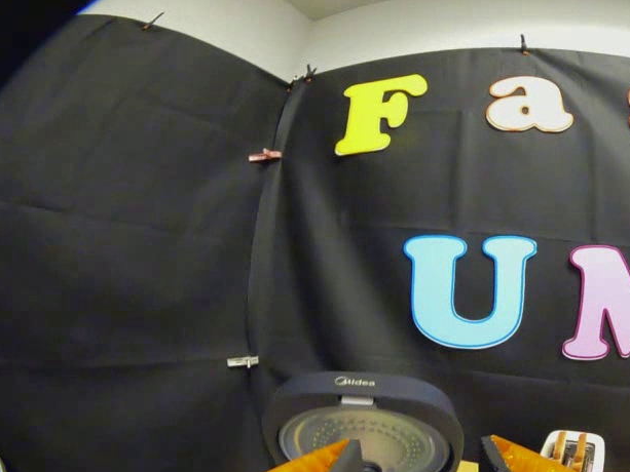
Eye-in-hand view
### Give me the difference in range between pixel <215, 159> and pixel <191, 311>, the first being farther. I need it in centimeters. Just the number.
14.4

### Checking: how far is pixel <505, 345> from my camera right now? I need it in centimeters. Just the number.
62.0

### camera to pixel <613, 236> distance pls
I need it in centimeters. Just the number.
52.3

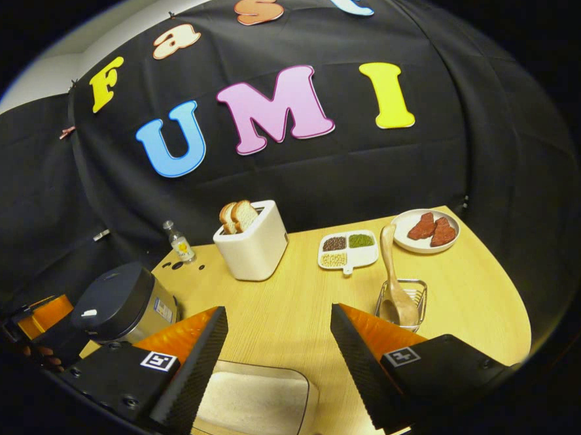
### Give me the difference in range between the small bottle located at <178, 241> and the rice cooker located at <118, 300>, the first being farther. I need it in centimeters. Just the number.
39.3

### Checking: how far is the white toaster located at <252, 241> from my camera right now? I need it in centimeters. Just the number.
46.7

### camera to pixel <144, 308> distance pls
I need it in centimeters. Just the number.
28.2

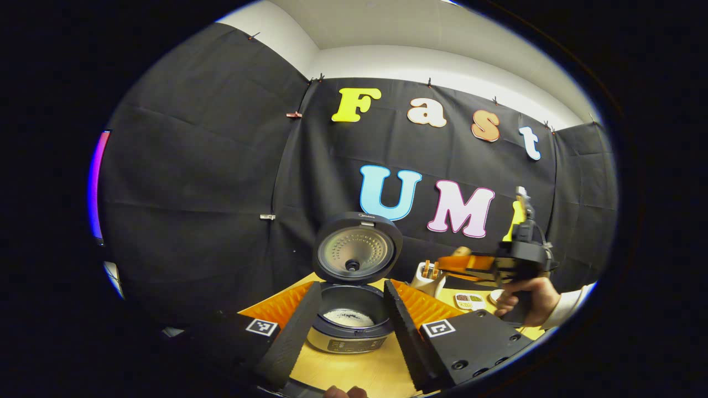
### Give me the difference in range between pixel <261, 106> and the white toaster located at <428, 279>, the first being farther. I need it in centimeters. Just the number.
19.2

### Checking: how far is pixel <259, 181> from my camera right now? I need it in centimeters. Just the number.
88.3

### camera to pixel <422, 144> distance pls
I need it in centimeters. Just the number.
90.0

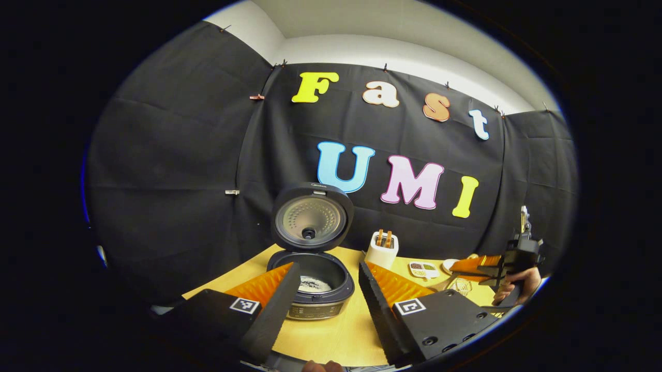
### Checking: how far is pixel <202, 137> from my camera right now? I need it in centimeters. Just the number.
63.7

### camera to pixel <330, 101> distance pls
I need it in centimeters. Just the number.
93.0

